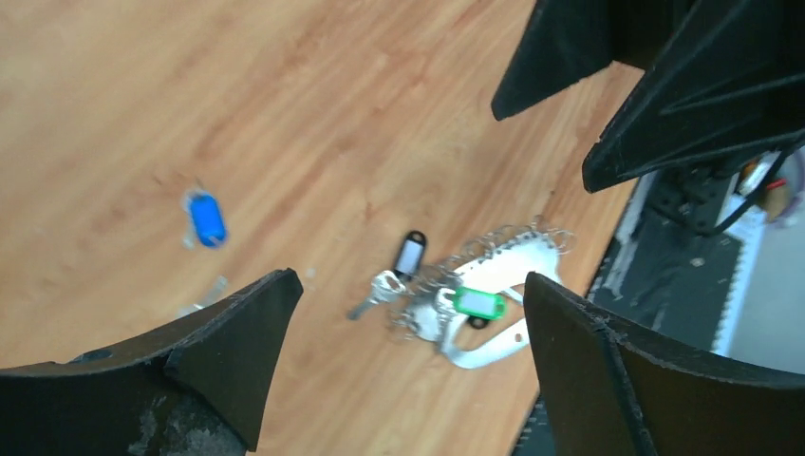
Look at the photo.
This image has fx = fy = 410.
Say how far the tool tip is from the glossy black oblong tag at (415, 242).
21.4 cm
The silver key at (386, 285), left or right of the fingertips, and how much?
1.9 cm to the left
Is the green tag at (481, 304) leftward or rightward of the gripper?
right
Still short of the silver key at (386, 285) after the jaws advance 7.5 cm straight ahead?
yes
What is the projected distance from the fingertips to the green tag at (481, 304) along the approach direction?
8.9 cm
